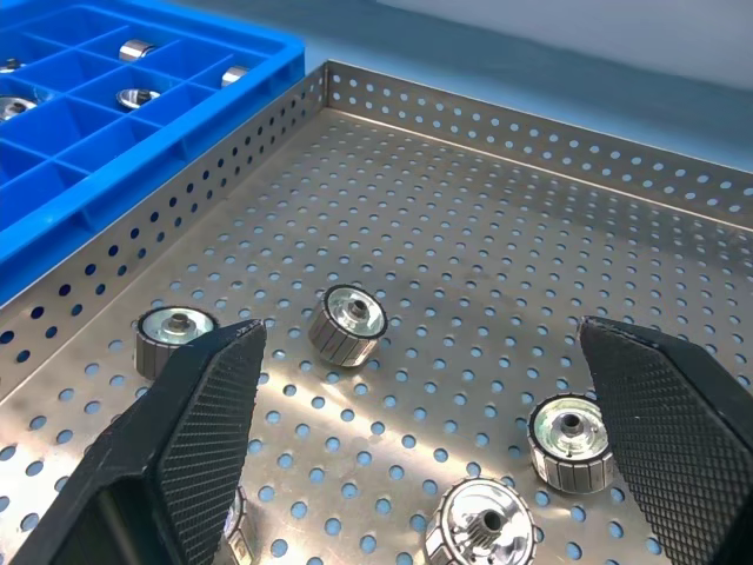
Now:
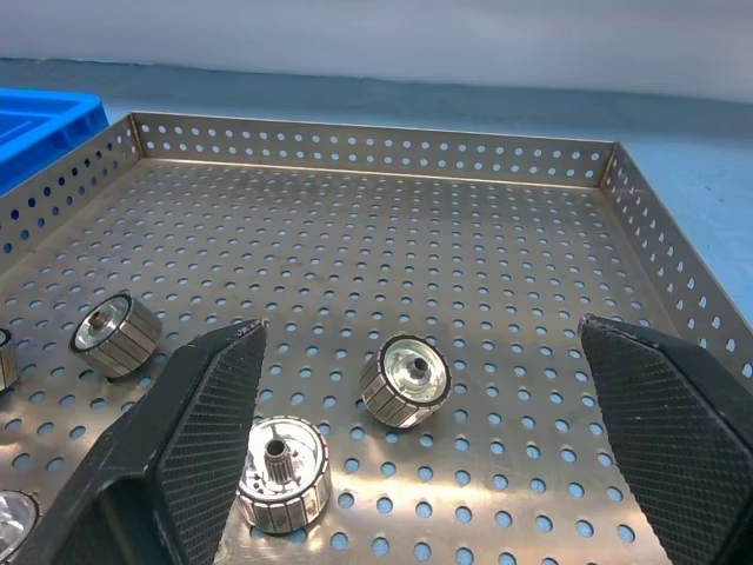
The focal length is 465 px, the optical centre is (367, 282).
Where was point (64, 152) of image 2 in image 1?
[267, 101]
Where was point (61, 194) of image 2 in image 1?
[257, 143]
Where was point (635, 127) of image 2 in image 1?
out of view
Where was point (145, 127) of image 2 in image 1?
[336, 78]
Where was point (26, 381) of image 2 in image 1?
hidden
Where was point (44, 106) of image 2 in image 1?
[250, 43]
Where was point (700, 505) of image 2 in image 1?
on the gripper
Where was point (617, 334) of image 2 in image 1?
on the gripper
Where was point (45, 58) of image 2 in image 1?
out of view
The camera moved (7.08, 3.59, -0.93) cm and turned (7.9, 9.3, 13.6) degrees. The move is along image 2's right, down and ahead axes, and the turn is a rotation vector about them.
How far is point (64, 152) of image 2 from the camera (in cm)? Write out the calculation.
Same point in image 1: (267, 101)
Lens distortion: small
Without the rotation = (267, 101) rotated by (-7.9, -9.3, -13.6) degrees = (157, 201)
Shift in x = 157 - 64 = 93 px
Pixels from centre = 157 - 367 = -210 px
Depth = (focal length * move right - pixels from centre * move ahead) / shift = (465 * 7.08 - (-210) * (-0.93)) / 93 = (3292.2 - 195.3) / 93 = 3096.9 / 93 = 33.3 cm
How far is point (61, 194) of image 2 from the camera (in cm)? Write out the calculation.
Same point in image 1: (257, 143)
Lens distortion: small
Without the rotation = (257, 143) rotated by (-7.9, -9.3, -13.6) degrees = (155, 243)
Shift in x = 155 - 61 = 94 px
Pixels from centre = 155 - 367 = -212 px
Depth = (focal length * move right - pixels from centre * move ahead) / shift = (465 * 7.08 - (-212) * (-0.93)) / 94 = (3292.2 - 197.16) / 94 = 3095.04 / 94 = 32.9 cm
